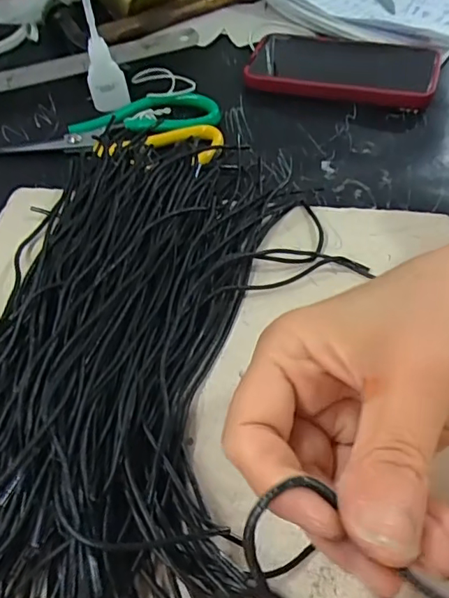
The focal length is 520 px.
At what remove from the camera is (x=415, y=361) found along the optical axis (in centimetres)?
13.9

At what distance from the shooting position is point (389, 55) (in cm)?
50.9

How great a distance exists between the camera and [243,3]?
1.859 ft

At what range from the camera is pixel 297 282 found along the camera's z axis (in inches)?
11.90

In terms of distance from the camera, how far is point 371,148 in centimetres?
42.1

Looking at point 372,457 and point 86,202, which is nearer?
point 372,457

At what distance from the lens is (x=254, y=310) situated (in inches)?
11.62

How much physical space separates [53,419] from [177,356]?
69 millimetres

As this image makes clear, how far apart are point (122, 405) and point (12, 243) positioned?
0.168m

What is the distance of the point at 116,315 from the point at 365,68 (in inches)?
16.29

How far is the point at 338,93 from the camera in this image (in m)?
0.457

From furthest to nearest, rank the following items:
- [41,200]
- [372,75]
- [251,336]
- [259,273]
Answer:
[372,75], [41,200], [259,273], [251,336]

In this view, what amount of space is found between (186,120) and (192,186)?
0.124 metres

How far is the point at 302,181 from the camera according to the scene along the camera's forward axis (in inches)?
15.86

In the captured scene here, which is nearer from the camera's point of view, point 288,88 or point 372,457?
point 372,457

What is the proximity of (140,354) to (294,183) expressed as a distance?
0.210 metres

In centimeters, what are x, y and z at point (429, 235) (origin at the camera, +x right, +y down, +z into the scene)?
(12.8, -3.9, 32.3)

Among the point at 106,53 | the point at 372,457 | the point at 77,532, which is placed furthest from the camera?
the point at 106,53

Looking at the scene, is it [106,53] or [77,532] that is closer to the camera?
[77,532]

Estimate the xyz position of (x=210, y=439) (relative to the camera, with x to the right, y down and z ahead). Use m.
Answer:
(-0.007, 0.069, 0.249)

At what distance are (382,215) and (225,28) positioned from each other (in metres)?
0.316

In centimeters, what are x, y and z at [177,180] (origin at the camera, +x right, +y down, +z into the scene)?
(-3.1, -7.7, 34.3)

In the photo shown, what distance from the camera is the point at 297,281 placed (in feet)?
0.992
